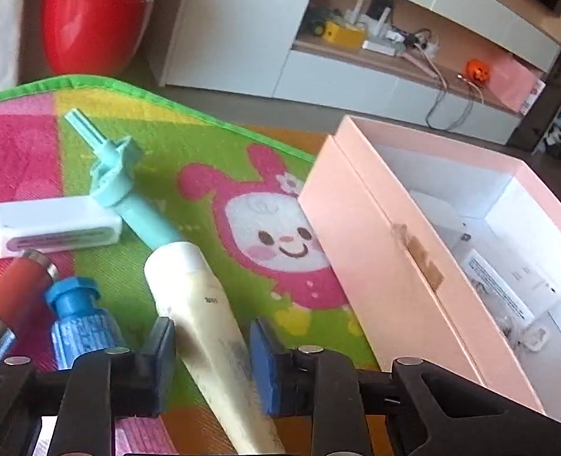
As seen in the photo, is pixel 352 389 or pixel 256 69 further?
pixel 256 69

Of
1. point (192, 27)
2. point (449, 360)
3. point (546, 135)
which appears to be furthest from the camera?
point (546, 135)

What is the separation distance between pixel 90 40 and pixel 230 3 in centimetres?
66.4

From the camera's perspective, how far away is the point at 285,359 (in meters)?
0.109

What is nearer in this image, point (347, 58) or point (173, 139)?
point (173, 139)

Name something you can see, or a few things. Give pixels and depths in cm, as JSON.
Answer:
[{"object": "cream tube", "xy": [209, 325], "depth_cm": 13.8}, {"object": "red bin", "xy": [102, 1], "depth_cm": 78.0}, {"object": "white adapter", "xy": [59, 225], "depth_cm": 17.8}, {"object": "red-and-chrome cylinder", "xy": [7, 313], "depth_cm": 13.7}, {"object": "pink box", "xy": [368, 239], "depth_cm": 22.9}]

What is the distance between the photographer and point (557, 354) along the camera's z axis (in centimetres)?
27.6

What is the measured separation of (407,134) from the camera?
27.5 cm

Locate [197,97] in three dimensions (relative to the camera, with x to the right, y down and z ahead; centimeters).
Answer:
(-27.8, -45.0, 151.7)

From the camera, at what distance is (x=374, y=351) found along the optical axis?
215 millimetres

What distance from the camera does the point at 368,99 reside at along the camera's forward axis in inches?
74.50

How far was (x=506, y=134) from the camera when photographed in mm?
2466

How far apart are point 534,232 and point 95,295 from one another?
0.323 meters

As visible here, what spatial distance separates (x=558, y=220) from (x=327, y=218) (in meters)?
0.198

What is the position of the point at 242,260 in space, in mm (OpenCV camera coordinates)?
(-19, 16, 232)

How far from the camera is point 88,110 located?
0.899ft

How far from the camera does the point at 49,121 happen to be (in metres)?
0.250

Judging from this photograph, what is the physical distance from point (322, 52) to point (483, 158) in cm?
146.9
